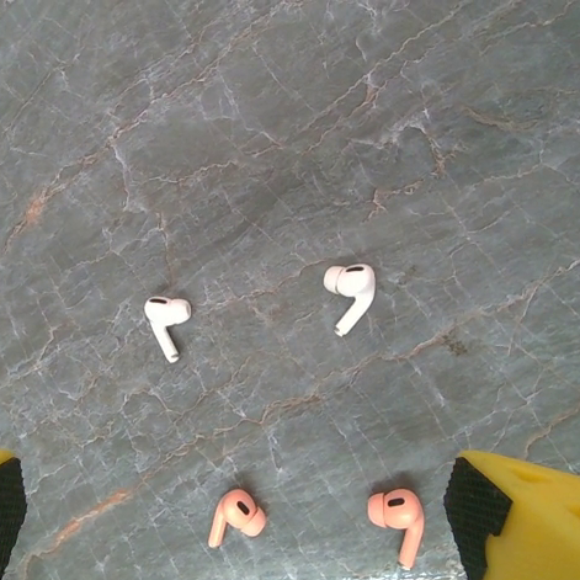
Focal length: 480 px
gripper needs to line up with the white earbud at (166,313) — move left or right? left
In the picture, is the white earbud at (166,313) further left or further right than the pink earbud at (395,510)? left
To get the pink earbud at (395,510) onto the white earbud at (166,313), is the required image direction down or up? up
